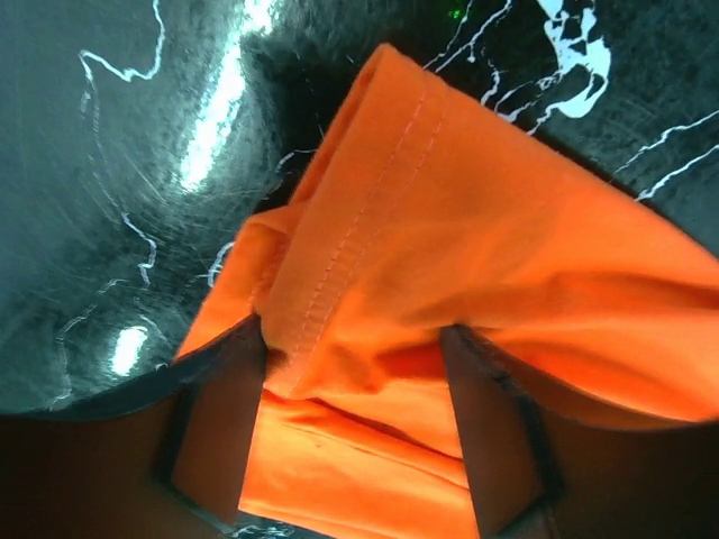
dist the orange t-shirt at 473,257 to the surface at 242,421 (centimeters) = 7.6
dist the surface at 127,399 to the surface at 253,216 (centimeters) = 6.4
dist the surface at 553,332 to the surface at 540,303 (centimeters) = 1.2
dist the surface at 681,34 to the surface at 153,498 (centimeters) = 13.9
